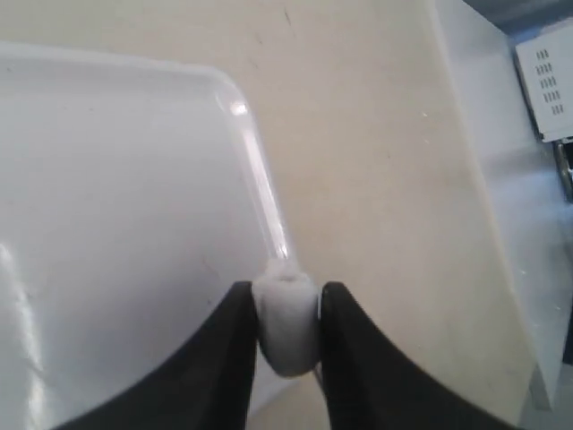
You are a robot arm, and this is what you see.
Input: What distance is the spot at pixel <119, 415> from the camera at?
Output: roughly 6.1 centimetres
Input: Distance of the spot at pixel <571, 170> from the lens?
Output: roughly 165.8 centimetres
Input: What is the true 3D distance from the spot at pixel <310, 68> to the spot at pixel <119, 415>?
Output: roughly 37.4 centimetres
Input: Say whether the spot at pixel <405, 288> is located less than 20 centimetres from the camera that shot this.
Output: no
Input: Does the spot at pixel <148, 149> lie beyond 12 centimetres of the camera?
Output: yes
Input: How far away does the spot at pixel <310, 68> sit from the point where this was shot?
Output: roughly 40.2 centimetres
